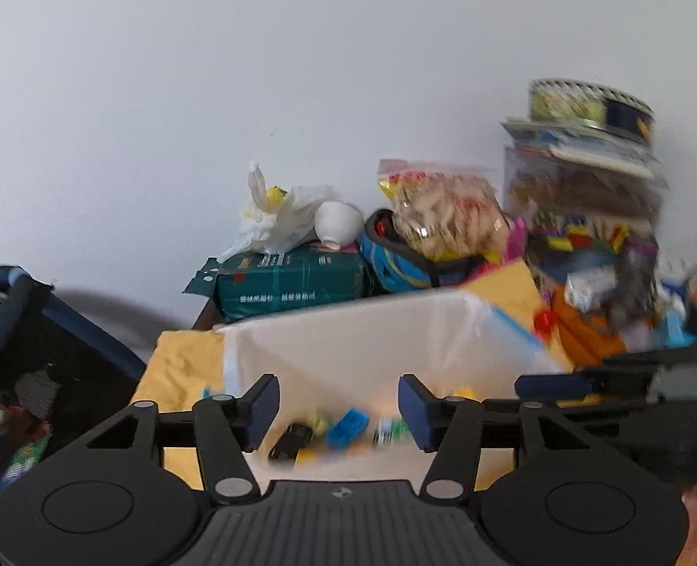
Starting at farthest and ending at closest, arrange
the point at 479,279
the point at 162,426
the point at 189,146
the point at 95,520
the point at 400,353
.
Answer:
the point at 189,146, the point at 479,279, the point at 400,353, the point at 162,426, the point at 95,520

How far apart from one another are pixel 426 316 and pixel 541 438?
0.302 meters

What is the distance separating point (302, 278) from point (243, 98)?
1.252 feet

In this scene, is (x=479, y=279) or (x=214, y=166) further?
(x=214, y=166)

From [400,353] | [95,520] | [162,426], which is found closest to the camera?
[95,520]

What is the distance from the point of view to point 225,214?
71.6 centimetres

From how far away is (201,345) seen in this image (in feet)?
1.522

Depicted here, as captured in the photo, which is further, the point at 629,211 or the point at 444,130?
the point at 444,130

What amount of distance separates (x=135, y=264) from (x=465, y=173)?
782 mm

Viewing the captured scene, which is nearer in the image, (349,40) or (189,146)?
(349,40)

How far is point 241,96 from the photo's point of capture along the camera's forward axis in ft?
2.008

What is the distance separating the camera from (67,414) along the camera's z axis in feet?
1.747

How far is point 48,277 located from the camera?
28.19 inches

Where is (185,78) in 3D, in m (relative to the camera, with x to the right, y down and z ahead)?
(-0.324, -0.419, 0.579)

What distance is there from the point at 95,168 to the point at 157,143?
17.3cm

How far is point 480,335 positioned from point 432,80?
543 mm

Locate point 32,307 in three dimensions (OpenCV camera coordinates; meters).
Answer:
(-0.513, 0.031, 0.407)

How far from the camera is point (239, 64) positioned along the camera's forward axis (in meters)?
0.583

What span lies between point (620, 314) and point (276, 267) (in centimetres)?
53.5

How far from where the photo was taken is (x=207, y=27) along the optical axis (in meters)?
0.538

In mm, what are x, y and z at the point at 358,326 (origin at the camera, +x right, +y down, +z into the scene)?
(10, 42, 350)

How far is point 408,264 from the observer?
0.589 meters

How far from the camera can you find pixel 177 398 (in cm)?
37.7
